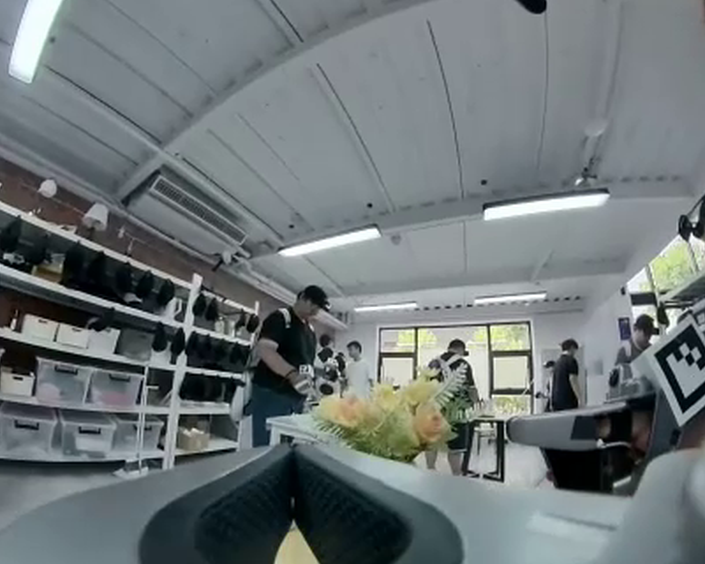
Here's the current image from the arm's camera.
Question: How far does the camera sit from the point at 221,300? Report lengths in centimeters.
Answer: 283.7cm

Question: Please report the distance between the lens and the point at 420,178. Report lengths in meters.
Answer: 2.667m

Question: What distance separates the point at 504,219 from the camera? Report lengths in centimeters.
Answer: 318.5cm

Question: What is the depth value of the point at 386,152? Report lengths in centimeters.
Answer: 236.7cm

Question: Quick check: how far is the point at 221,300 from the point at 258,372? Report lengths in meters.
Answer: 1.470m

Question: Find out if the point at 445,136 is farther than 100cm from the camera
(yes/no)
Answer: yes

